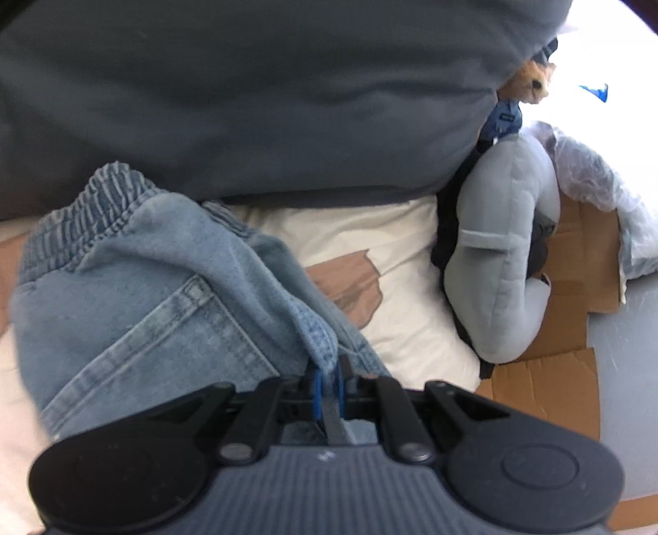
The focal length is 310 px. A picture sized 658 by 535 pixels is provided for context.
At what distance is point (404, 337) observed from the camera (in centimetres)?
28.0

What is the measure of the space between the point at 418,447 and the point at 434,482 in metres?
0.012

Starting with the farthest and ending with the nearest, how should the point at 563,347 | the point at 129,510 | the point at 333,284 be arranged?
the point at 563,347 → the point at 333,284 → the point at 129,510

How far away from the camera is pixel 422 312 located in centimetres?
29.2

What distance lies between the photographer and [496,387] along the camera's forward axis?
489 mm

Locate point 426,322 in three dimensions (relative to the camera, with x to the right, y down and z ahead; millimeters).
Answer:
(99, 30, 295)

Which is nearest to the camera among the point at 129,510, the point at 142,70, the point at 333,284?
the point at 129,510

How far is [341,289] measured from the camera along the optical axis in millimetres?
255

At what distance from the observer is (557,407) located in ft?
1.299

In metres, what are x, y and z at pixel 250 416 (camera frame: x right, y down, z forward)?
(-0.021, 0.033, 0.074)

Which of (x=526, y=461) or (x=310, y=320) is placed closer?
(x=526, y=461)

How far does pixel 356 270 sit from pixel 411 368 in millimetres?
110

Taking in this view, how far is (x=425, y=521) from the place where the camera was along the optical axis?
0.127 ft

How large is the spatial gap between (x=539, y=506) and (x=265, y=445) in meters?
0.061

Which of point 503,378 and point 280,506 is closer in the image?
point 280,506

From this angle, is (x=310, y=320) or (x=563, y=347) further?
(x=563, y=347)

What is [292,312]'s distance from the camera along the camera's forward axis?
0.133 metres

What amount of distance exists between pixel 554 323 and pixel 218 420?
19.99 inches

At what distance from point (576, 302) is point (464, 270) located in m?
0.266

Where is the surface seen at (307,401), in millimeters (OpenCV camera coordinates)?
(-7, 36, 96)

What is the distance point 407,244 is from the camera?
29.0 centimetres

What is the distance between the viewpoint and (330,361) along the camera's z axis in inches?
5.18

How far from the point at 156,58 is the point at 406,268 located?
27.3 cm
